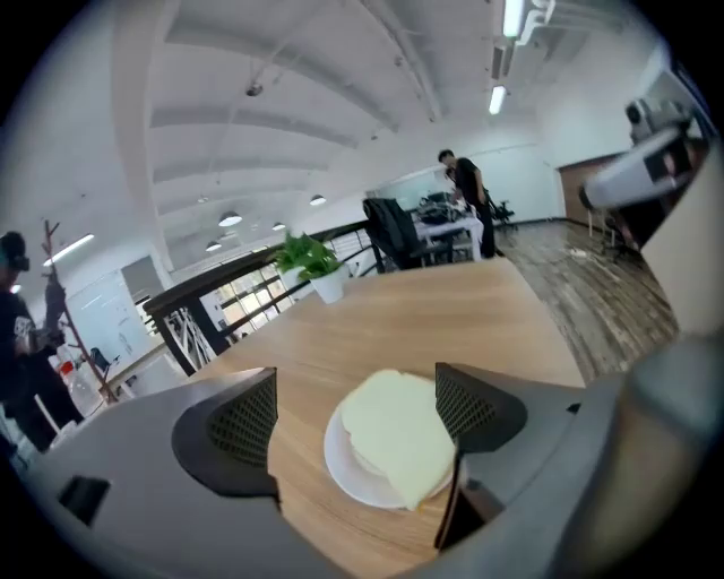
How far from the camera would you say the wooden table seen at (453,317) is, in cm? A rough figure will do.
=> It's roughly 31cm from the lens.
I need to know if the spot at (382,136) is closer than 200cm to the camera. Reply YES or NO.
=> NO
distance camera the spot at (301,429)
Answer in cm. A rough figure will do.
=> Somewhere near 18cm.
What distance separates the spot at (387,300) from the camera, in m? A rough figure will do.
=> Depth: 0.47m.
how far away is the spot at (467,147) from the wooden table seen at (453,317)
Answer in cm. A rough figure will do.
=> Estimated: 583cm.
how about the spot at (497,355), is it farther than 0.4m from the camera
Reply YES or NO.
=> NO
